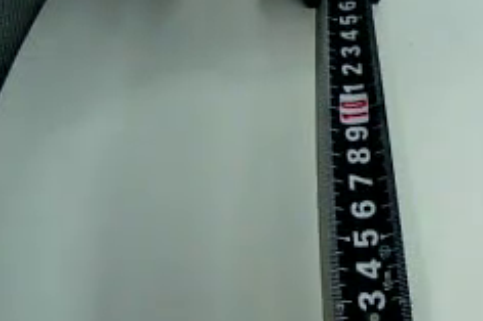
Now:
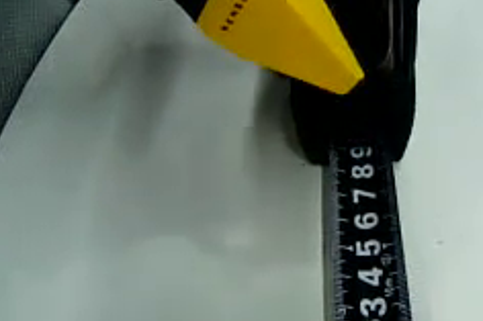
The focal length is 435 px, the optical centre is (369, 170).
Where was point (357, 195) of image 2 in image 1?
[345, 27]
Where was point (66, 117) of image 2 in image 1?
[91, 11]
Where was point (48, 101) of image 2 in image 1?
[72, 3]
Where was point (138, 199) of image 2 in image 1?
[161, 56]
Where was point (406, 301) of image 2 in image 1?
[386, 97]
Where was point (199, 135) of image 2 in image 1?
[213, 7]
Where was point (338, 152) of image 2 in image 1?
[330, 1]
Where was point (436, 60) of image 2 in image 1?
out of view
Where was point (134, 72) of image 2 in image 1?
out of view
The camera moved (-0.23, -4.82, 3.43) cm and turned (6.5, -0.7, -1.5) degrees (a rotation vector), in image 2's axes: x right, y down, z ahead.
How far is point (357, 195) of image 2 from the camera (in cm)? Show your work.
Same point in image 1: (345, 27)
Lens distortion: too large to triangulate
Estimated depth ~ 14.6 cm
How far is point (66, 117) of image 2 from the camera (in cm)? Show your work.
Same point in image 1: (91, 11)
Lens distortion: too large to triangulate
Estimated depth ~ 19.1 cm
